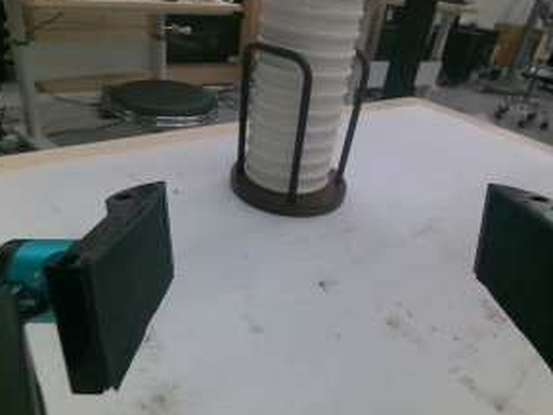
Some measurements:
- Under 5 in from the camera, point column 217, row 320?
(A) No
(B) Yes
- A
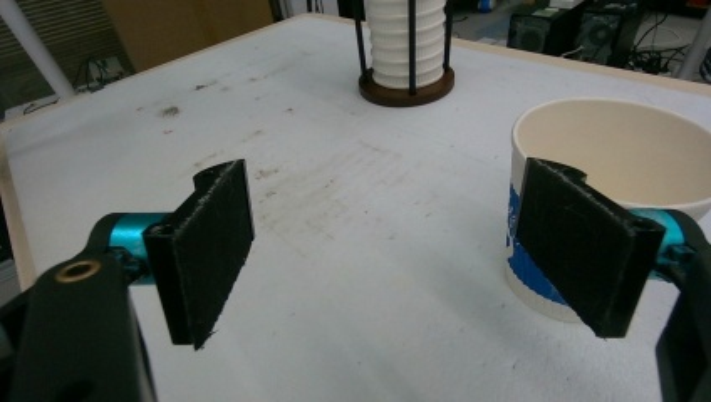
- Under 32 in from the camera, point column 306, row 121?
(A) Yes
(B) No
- A
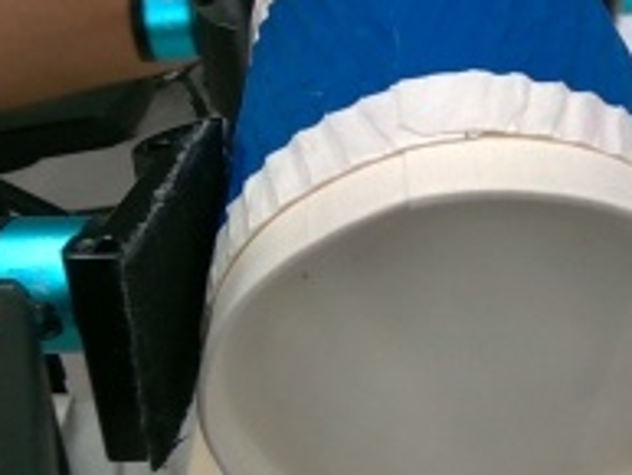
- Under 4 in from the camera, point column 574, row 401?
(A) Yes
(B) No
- A
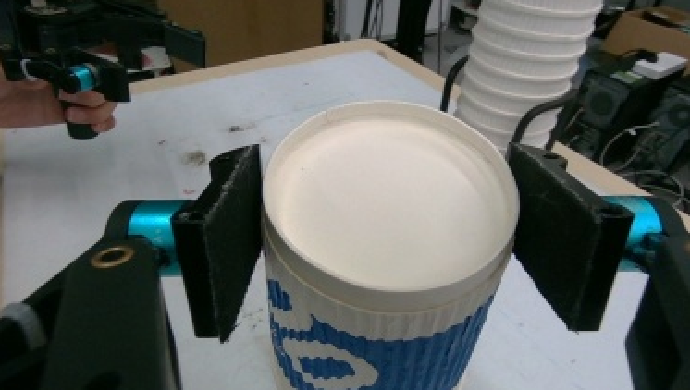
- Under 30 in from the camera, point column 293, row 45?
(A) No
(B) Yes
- A
